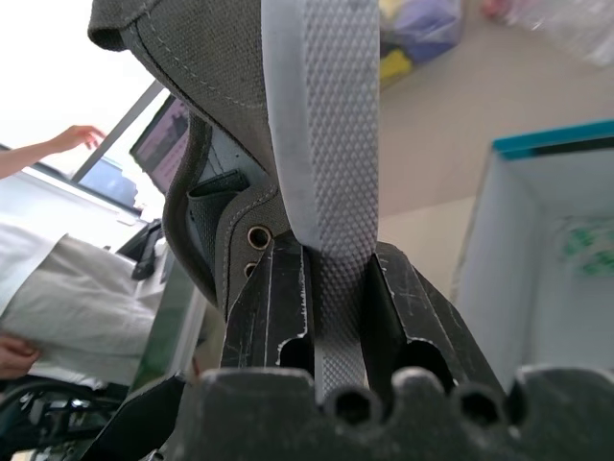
Input: Let me know the depth of the spot at pixel (342, 179). Answer in centimeters. Number only.
Output: 6.9
Input: Let me know the depth of the spot at pixel (295, 299). Answer in centimeters. Number only.
Output: 6.4
Input: Let me know the depth of the spot at pixel (242, 50). Answer in centimeters. Number only.
Output: 9.4
